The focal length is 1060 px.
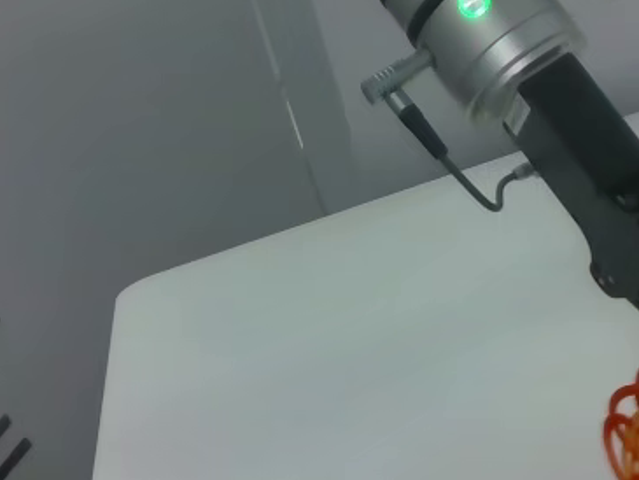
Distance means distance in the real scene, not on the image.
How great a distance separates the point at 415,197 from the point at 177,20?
412mm

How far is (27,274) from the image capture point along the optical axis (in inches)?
50.06

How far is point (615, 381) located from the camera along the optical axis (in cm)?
51.7

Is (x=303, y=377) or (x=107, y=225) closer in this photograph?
(x=303, y=377)

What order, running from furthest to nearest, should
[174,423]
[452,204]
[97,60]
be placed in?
[97,60] > [452,204] > [174,423]

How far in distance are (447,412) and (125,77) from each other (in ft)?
2.39

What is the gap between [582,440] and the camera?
18.89 inches

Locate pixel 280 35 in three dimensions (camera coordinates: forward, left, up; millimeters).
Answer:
(1140, 41, 217)

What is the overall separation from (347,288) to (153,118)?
527 millimetres

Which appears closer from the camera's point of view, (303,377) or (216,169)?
(303,377)

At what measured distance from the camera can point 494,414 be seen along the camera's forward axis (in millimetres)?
522

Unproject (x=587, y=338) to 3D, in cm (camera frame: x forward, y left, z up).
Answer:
(56.2, -14.3, -5.3)

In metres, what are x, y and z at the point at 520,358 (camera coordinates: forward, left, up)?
(0.565, -0.108, -0.064)

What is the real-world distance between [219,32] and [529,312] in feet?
2.08

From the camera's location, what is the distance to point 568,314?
594 millimetres

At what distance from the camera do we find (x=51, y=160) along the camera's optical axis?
120.0 centimetres

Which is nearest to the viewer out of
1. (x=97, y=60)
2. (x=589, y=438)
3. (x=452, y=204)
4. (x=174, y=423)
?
(x=589, y=438)

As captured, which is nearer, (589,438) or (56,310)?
(589,438)

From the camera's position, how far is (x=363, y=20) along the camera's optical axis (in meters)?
0.86

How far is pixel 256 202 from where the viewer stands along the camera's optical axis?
1.23 metres

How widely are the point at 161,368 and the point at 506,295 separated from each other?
229 mm

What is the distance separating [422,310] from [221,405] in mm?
137

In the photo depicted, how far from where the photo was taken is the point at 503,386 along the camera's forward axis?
54.4 centimetres
